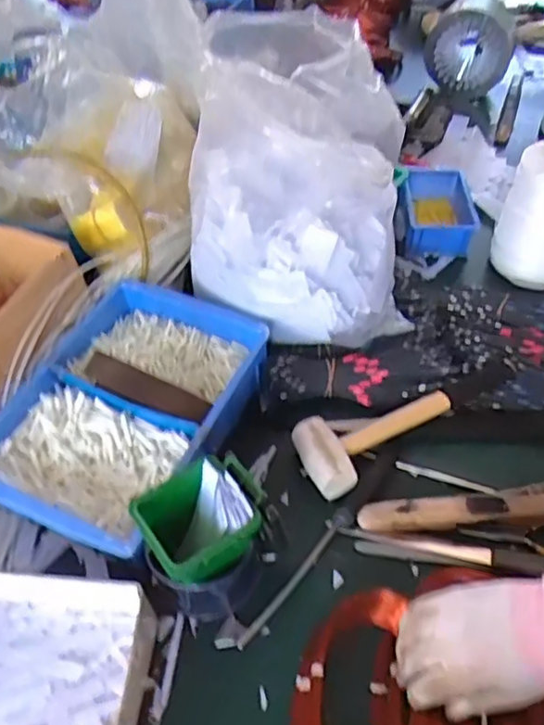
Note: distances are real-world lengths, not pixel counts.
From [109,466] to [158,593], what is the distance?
137mm

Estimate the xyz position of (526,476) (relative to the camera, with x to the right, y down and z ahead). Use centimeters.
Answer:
(27.7, 12.4, 67.3)

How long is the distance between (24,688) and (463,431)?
491 millimetres

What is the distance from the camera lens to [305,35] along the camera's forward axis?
83.2 cm

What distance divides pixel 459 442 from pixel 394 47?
1004 mm

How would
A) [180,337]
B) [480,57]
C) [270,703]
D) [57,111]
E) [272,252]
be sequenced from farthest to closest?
[480,57]
[57,111]
[180,337]
[272,252]
[270,703]

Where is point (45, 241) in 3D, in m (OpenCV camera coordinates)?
(-0.266, -0.141, 0.771)

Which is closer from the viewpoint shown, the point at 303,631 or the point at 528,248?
the point at 303,631

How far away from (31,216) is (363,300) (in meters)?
0.49

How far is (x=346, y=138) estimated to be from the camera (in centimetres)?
70.7

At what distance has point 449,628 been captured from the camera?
1.597 feet

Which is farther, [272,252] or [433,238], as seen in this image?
[433,238]

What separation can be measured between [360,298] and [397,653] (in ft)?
1.19

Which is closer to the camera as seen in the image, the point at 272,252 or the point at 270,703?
the point at 270,703

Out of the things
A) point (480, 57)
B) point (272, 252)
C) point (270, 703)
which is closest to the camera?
point (270, 703)

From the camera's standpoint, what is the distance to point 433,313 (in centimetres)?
80.9

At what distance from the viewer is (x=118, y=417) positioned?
663 mm

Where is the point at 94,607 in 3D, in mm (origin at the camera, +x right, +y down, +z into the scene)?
(-158, 218, 562)

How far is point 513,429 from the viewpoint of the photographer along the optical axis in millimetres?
699

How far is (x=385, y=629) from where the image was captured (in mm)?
560

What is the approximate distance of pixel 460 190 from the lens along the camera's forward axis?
0.98 metres

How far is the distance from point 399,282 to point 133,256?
1.109 ft

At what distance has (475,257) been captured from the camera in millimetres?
918
